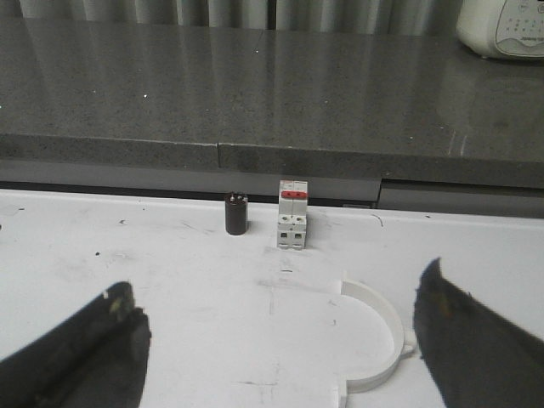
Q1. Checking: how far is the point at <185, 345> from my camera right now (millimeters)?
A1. In camera coordinates, the point at <185, 345> has a depth of 417 millimeters.

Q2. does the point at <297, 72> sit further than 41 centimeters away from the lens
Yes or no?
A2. yes

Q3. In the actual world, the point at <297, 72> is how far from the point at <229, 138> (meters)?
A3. As the crow flies, the point at <297, 72> to the point at <229, 138> is 0.30 meters.

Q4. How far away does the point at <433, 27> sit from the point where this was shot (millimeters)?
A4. The estimated depth of the point at <433, 27> from the camera is 1099 millimeters.

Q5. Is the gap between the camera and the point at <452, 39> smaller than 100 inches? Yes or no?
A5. yes

